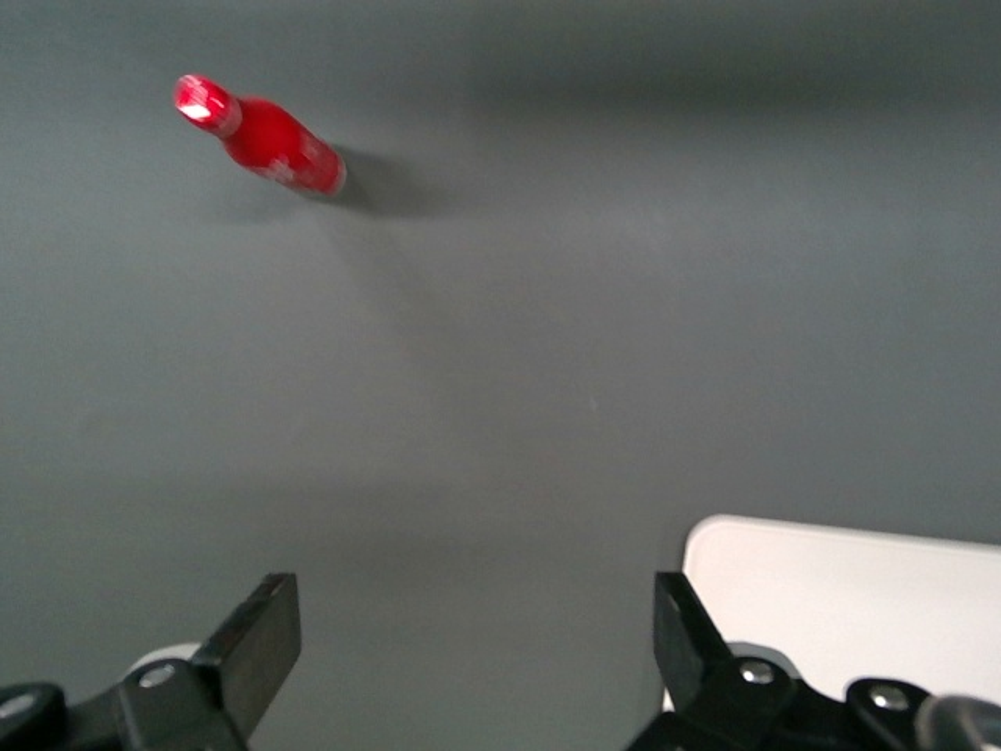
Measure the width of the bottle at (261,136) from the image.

Approx. 51 millimeters.

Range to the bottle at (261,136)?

Approx. 413 millimeters.

